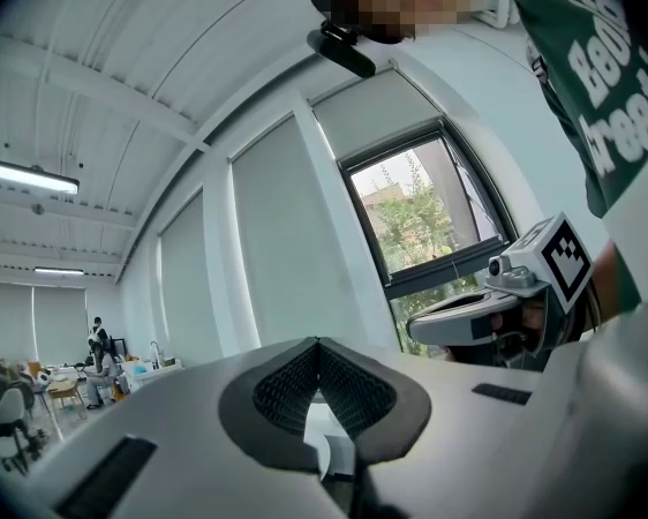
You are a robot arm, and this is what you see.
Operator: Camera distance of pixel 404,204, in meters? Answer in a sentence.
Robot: Pixel 404,204 has a depth from the camera of 0.963 m.
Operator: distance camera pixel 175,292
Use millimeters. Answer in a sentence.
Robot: Pixel 175,292 sits 1644 mm from the camera.
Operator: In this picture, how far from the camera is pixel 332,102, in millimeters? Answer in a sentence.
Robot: The range from the camera to pixel 332,102 is 1063 mm.
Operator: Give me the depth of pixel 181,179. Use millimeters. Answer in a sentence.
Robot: Looking through the camera, pixel 181,179 is about 1482 mm away.
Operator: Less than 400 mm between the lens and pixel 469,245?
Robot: no
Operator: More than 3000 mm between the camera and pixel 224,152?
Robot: no
